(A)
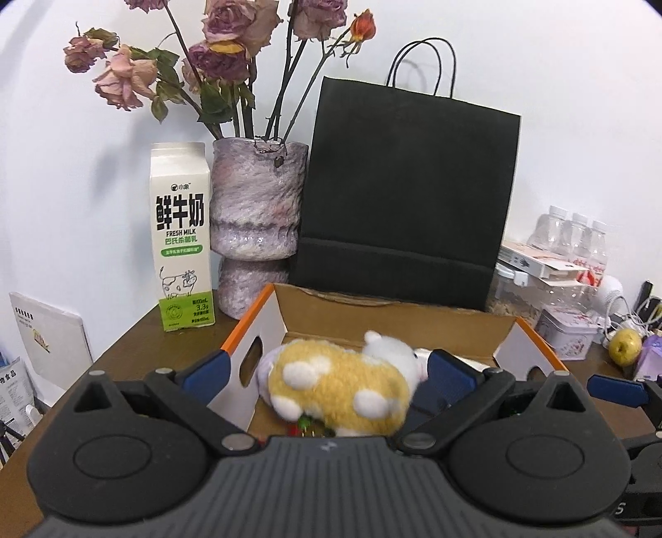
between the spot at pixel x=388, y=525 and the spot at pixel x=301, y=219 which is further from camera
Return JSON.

{"answer": "spot at pixel x=301, y=219"}

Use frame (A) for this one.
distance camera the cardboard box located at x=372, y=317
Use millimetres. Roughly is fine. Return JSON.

{"answer_mm": 371}

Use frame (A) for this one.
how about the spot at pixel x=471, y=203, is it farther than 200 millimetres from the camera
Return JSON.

{"answer": true}

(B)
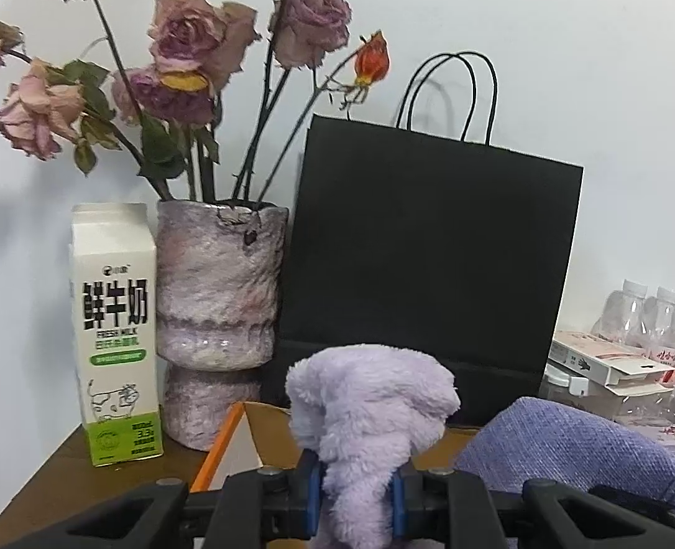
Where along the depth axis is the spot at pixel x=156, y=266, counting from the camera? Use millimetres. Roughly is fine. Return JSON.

{"answer_mm": 396}

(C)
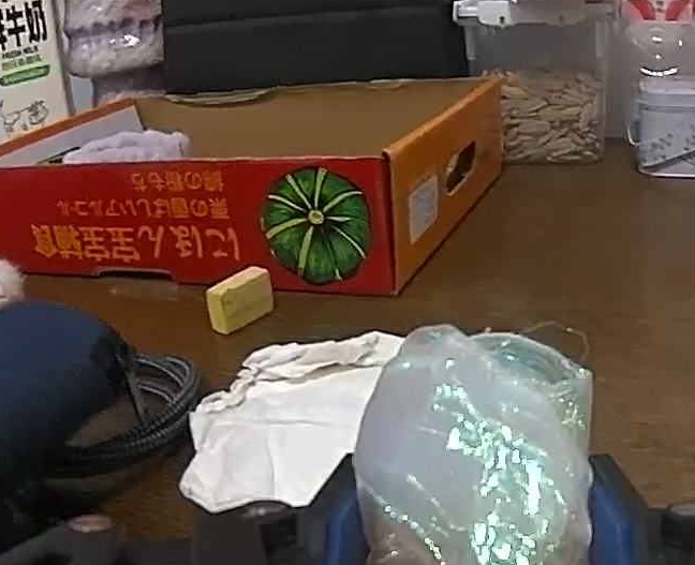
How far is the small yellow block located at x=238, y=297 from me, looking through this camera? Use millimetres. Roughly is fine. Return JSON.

{"answer_mm": 368}

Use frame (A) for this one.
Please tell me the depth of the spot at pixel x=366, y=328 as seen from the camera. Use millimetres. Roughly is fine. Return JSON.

{"answer_mm": 378}

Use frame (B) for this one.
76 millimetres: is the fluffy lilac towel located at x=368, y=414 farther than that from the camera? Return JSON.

{"answer": true}

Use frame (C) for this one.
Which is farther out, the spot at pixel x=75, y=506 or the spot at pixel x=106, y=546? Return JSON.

{"answer": "spot at pixel x=75, y=506"}

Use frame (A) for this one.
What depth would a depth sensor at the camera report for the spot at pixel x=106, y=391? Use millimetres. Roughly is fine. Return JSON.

{"answer_mm": 70}

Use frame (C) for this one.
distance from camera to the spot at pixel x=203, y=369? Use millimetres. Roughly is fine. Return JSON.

{"answer_mm": 342}

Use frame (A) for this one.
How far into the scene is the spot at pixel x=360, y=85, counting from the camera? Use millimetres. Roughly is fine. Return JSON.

{"answer_mm": 313}

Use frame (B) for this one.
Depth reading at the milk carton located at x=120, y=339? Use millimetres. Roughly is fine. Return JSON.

{"answer_mm": 361}

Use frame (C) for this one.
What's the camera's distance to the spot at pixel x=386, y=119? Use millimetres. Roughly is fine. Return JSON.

{"answer_mm": 588}

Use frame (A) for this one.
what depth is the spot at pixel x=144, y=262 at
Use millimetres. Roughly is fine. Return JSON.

{"answer_mm": 518}

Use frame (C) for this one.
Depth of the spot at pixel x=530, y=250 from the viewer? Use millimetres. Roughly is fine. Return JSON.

{"answer_mm": 426}

